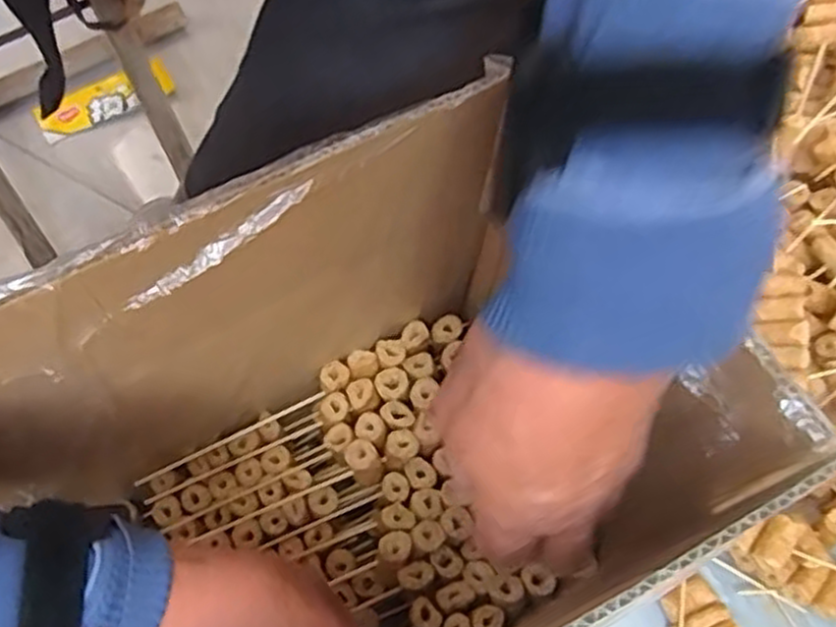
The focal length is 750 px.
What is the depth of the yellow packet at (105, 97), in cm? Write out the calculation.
Edges: (40, 128), (169, 73)
Real size ~ 13.5 cm
Apparent size = sqrt((169 - 40)**2 + (128 - 73)**2) = 140 px
Depth = focal length * real size / apparent size = 750 * 13.5 / 140 = 72.3 cm
